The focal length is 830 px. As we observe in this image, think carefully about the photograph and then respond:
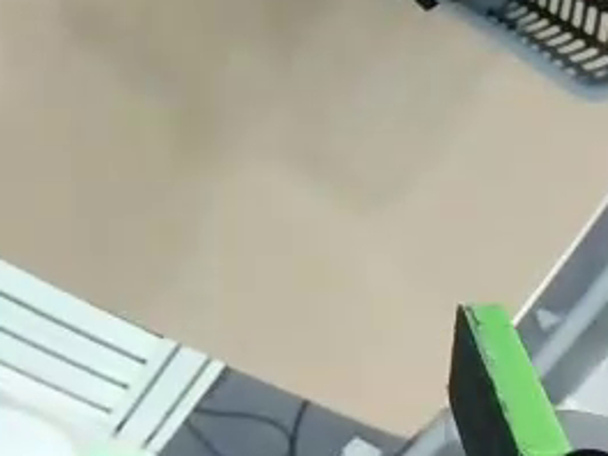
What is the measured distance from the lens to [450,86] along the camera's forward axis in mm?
480

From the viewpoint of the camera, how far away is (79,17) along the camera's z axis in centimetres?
41.7

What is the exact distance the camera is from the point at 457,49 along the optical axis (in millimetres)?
471

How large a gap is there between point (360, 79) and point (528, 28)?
0.323 ft

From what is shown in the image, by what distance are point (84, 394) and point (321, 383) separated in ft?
0.795

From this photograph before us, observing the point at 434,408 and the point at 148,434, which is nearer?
the point at 434,408

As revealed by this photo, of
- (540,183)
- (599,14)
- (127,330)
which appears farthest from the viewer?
(127,330)

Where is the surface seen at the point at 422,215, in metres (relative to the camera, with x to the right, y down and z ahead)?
(0.073, -0.007, 0.514)

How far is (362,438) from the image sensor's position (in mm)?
1768

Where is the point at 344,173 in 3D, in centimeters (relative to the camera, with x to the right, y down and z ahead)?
(2.4, -3.1, 49.0)

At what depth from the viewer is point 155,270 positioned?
49.2cm

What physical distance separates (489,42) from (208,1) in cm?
16.6

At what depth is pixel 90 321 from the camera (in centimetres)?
65.9

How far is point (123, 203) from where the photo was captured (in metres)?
0.468

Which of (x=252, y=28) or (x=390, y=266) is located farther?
(x=390, y=266)

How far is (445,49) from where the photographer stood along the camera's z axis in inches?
18.46

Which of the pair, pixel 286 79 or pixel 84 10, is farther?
pixel 286 79

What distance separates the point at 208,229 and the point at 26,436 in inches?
12.28

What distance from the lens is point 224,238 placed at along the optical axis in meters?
0.492

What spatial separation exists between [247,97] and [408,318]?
18.8cm

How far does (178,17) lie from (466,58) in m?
0.168

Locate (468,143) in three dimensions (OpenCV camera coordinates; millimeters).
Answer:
(100, -49, 499)

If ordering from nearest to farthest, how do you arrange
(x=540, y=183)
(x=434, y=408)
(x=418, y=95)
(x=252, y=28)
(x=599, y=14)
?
(x=599, y=14) < (x=252, y=28) < (x=418, y=95) < (x=540, y=183) < (x=434, y=408)
